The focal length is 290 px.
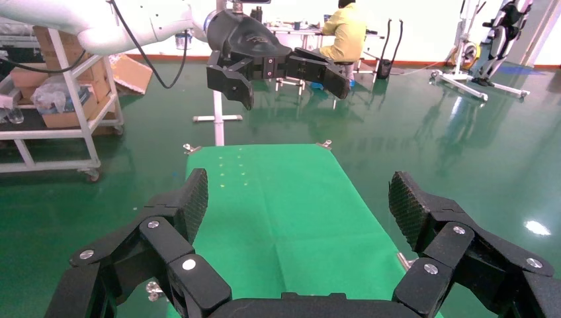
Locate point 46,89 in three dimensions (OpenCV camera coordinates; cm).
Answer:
(-171.1, -53.0, 207.2)

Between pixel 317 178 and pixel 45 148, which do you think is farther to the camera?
pixel 45 148

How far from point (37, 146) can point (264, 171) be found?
2546mm

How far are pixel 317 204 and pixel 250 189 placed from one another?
266 mm

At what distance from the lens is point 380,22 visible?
484.2cm

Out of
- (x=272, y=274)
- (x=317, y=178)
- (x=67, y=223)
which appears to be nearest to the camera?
(x=272, y=274)

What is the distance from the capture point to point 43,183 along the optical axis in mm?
2276

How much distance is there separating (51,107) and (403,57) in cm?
523.1

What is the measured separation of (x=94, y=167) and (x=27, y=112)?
69.4cm

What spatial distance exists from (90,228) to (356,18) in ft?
11.347

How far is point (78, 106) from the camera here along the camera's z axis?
80.78 inches

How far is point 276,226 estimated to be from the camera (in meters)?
0.950

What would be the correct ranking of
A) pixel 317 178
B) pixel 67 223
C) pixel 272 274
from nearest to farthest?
pixel 272 274
pixel 317 178
pixel 67 223

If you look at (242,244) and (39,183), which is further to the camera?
(39,183)

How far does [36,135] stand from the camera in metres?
2.091

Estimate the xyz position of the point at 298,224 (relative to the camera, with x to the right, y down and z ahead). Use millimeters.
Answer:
(52, 205, 957)

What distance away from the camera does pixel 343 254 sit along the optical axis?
84.9 cm

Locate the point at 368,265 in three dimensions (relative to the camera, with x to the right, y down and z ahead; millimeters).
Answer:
(242, 293, 812)

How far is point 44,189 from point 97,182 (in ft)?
1.242

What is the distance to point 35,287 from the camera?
1.535 metres

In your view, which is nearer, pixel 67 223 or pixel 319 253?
pixel 319 253

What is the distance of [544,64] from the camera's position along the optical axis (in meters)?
5.432

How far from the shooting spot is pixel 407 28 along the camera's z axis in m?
4.948
